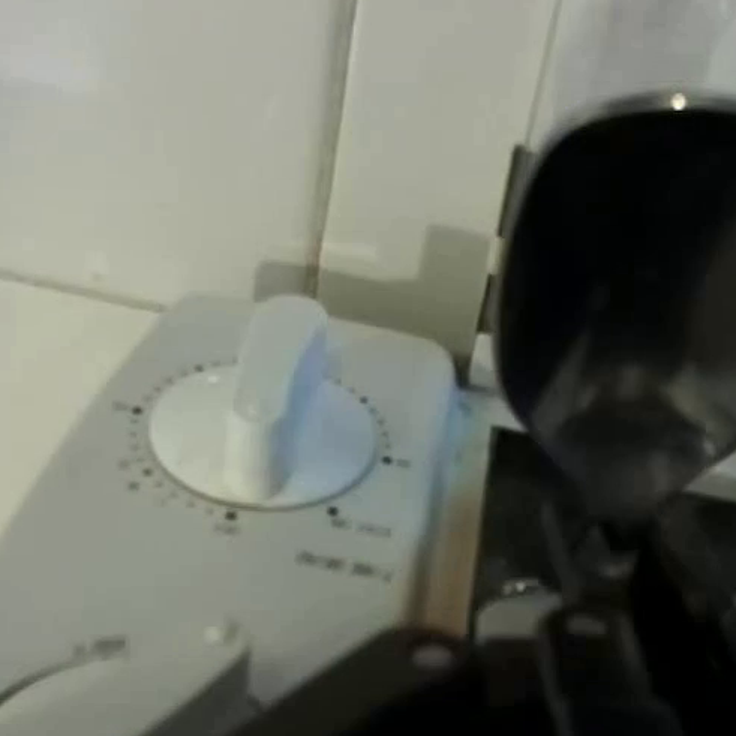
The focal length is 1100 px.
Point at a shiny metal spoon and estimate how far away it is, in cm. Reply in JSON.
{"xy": [661, 272], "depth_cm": 15.4}
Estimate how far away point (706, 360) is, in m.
0.159
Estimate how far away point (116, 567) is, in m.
0.161
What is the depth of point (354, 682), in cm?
11.5
